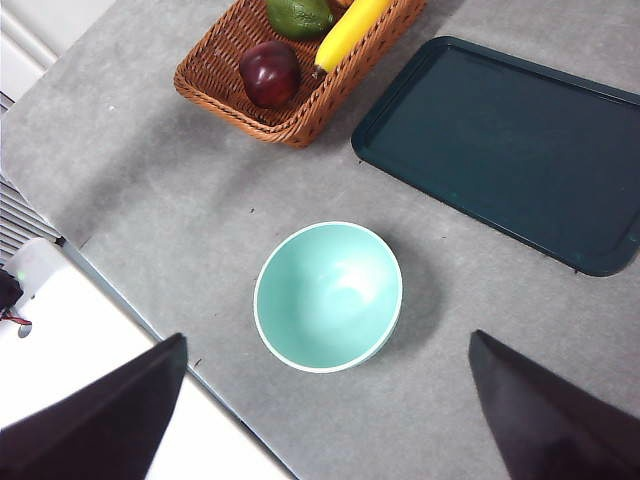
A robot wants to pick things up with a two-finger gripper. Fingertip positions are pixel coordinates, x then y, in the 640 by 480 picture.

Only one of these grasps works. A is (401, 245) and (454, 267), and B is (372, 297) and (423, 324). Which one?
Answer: B

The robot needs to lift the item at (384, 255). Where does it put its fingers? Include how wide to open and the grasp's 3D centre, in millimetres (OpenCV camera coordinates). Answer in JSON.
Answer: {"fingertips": [[296, 376], [345, 295]], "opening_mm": 75, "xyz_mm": [-5, 77, 362]}

